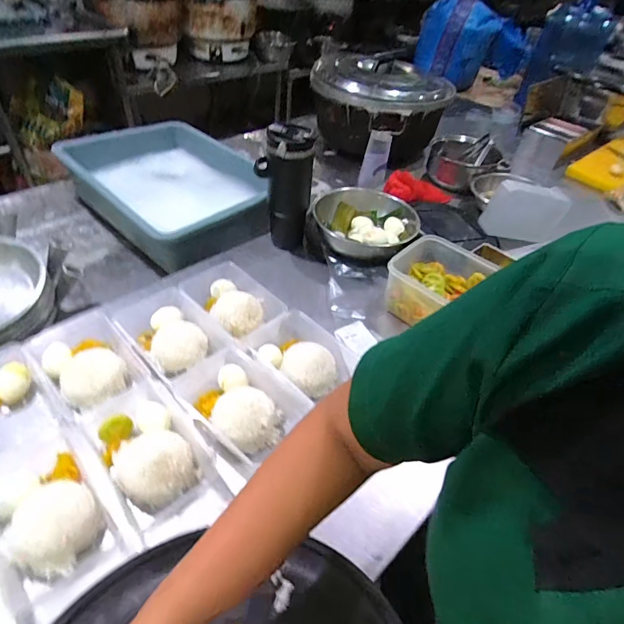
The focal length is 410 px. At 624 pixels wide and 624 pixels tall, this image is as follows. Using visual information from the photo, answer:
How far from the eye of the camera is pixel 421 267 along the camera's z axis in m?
0.803

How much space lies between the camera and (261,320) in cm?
69.2

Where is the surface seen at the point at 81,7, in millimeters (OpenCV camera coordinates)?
(-1087, -1441, 1945)

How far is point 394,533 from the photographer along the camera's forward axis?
1.645 feet

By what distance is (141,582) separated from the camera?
0.428 metres

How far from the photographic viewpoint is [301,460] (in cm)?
33.8

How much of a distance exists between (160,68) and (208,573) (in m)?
2.722

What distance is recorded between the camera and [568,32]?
1961mm

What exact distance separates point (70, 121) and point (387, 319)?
79.83 inches

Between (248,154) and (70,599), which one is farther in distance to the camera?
(248,154)

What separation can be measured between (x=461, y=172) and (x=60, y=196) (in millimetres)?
1074

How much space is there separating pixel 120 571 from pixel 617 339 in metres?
0.502

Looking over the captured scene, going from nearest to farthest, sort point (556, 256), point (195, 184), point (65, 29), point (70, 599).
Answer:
point (556, 256) → point (70, 599) → point (195, 184) → point (65, 29)

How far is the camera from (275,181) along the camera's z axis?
0.787 meters

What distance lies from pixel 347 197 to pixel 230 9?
2106 millimetres

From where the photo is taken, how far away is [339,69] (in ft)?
4.185

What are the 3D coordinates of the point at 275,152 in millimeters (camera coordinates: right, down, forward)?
(-65, -288, 741)

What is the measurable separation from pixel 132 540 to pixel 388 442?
341 millimetres

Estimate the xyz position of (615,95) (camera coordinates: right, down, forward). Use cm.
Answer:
(112.7, -80.2, 152.7)

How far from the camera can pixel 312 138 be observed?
0.743 metres

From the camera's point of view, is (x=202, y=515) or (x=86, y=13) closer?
(x=202, y=515)

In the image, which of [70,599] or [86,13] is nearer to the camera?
[70,599]

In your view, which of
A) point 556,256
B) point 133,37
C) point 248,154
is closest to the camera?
point 556,256
